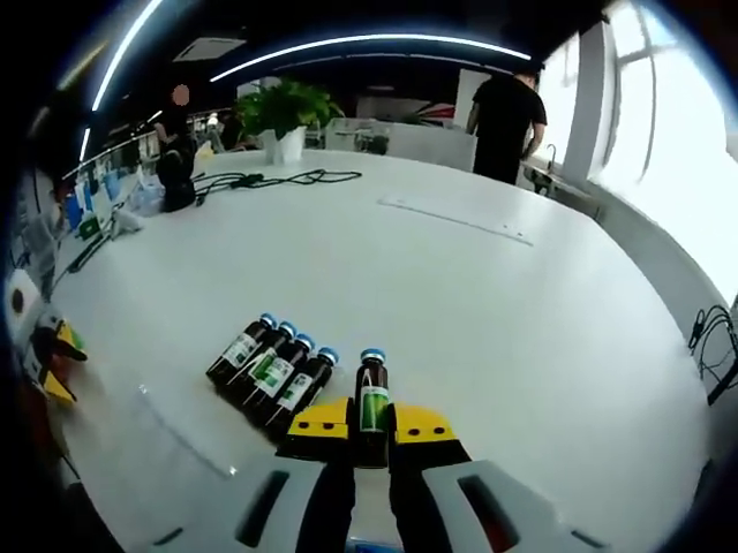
the spot at <211, 330> vs the spot at <309, 119>, which is further away
Options: the spot at <309, 119> | the spot at <211, 330>
Answer:
the spot at <309, 119>
How far off is the spot at <211, 330> from the spot at <370, 148>?
Options: 200.5 cm | 392.3 cm
Answer:
392.3 cm
Compared with the spot at <196, 424>, is the spot at <189, 308> closer to the camera?
Options: Yes | No
Answer:
No
Under 200 cm from the camera, the spot at <256, 168>?
Options: Yes | No
Answer:
Yes
